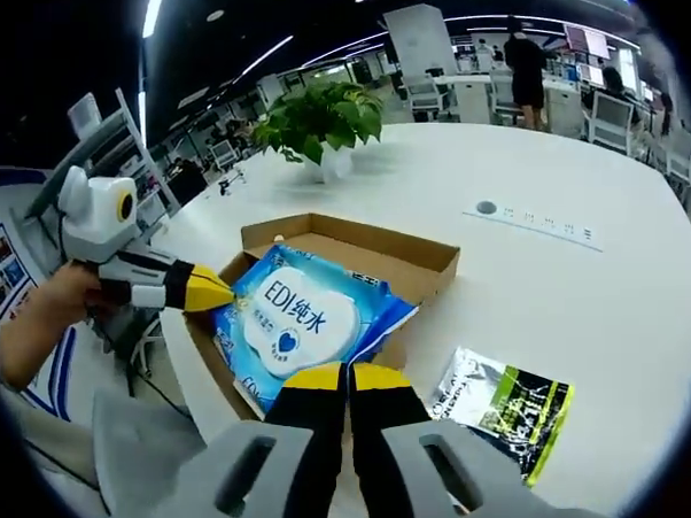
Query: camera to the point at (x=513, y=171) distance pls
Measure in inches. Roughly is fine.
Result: It's about 18 in away.
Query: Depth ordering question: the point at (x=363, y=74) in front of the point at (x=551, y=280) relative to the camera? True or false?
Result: False.
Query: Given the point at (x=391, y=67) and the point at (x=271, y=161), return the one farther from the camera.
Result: My answer is the point at (x=391, y=67).
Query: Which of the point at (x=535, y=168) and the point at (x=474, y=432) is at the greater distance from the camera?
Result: I'd go with the point at (x=535, y=168).
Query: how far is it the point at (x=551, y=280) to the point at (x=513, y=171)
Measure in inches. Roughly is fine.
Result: It comes to 13 in.
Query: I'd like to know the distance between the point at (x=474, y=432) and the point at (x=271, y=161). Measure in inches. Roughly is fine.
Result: approx 54 in
